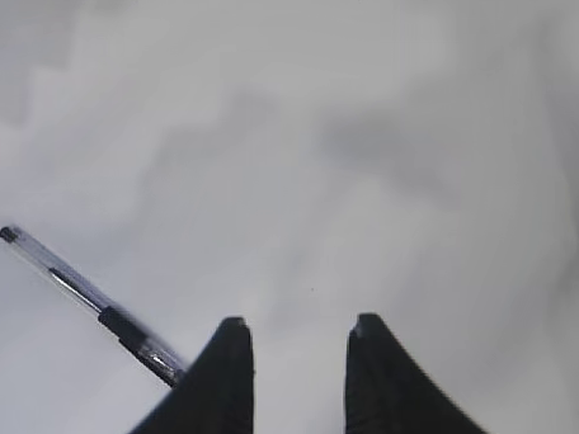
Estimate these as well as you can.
Can you tell how far the pen near [97, 310] is from the camera? In inches, please. -> 14.6
how far away is pixel [332, 374] from the camera in this shot
In inches, please. -> 13.9
Distance of pixel [199, 259] from camera < 9 inches? -> no
what is distance between pixel [199, 259] and pixel [329, 132]
In inches, please. -> 4.4
Guess how far pixel [113, 220] is from the lens. In inches, please. -> 15.3
how far away is pixel [329, 132] from the camera in this shot
In inches, please. -> 15.2
What is the depth value of pixel [504, 287]? In inches, please. -> 13.9
From this vantage point, how far off is pixel [299, 221]? In inches, please. -> 14.7
